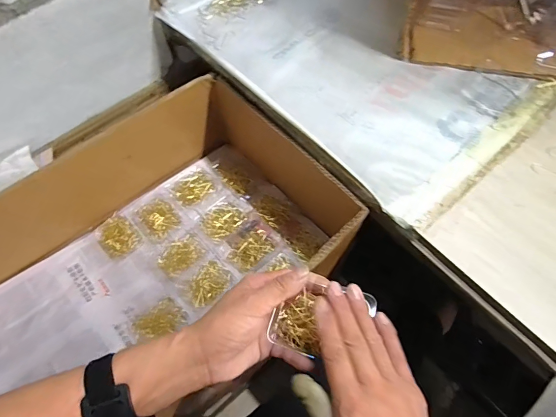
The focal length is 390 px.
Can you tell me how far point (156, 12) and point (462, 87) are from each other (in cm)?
46.4

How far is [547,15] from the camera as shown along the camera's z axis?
0.534 meters

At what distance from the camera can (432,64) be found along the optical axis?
0.551 metres

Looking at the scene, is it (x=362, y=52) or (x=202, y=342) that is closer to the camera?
(x=202, y=342)

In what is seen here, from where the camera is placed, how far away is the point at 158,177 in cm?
64.9

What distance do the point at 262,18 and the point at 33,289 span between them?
1.771 feet

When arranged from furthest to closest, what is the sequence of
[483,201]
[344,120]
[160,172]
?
[160,172] > [344,120] > [483,201]

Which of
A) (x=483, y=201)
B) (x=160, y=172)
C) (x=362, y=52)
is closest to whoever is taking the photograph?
(x=483, y=201)

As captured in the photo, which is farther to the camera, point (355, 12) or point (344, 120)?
point (355, 12)

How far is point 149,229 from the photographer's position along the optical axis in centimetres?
62.0

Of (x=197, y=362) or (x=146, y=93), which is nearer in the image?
(x=197, y=362)

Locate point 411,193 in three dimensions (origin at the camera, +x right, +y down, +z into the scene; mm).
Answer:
(159, -18, 461)

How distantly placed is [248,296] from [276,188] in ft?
1.275

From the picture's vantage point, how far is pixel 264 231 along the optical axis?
0.608m

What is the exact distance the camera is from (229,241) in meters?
0.607

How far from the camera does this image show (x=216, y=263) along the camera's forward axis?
58.9 cm

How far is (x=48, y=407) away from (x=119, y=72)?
0.510 metres

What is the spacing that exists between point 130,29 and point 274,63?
226mm

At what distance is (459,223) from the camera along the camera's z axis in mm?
444

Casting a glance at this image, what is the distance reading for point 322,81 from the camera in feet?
1.781

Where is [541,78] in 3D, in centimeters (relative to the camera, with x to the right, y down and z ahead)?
(36.9, -18.2, 54.2)

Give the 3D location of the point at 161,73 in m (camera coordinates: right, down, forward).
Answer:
(-0.206, -0.239, 0.682)

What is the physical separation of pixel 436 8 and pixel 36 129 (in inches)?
25.46
